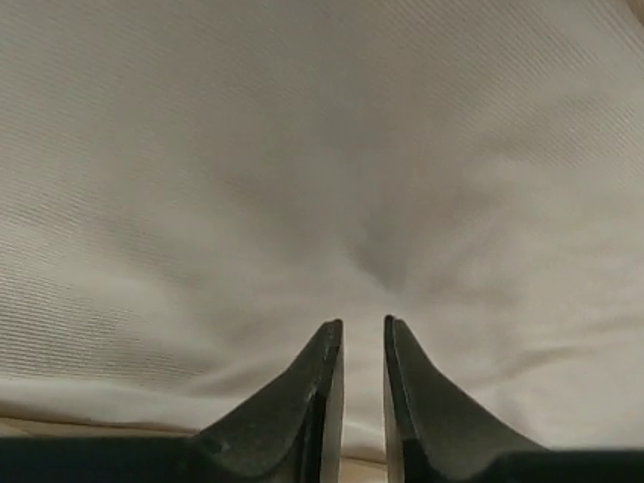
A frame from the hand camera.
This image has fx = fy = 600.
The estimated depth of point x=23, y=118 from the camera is 10.2 cm.
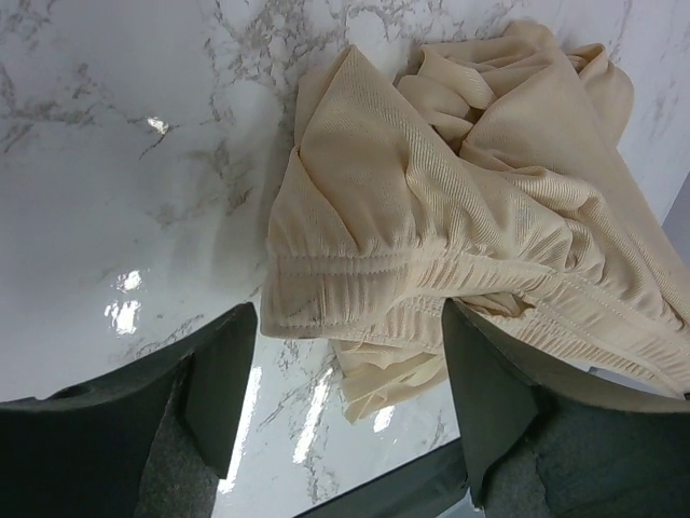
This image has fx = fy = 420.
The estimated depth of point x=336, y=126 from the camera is 15.5 cm.
